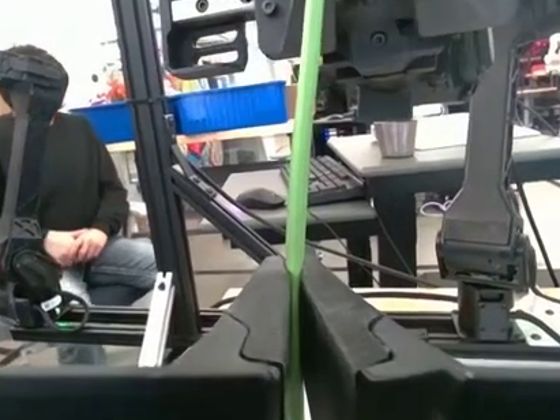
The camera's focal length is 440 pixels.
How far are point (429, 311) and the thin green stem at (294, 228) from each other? 20.3 inches
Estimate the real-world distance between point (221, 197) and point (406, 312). 10.8 inches
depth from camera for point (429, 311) 22.4 inches
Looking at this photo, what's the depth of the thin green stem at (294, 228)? 4.0 inches
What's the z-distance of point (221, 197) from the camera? 21.1 inches
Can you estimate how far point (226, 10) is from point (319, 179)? 32.9 inches
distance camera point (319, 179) 39.8 inches
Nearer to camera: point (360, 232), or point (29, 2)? Point (360, 232)
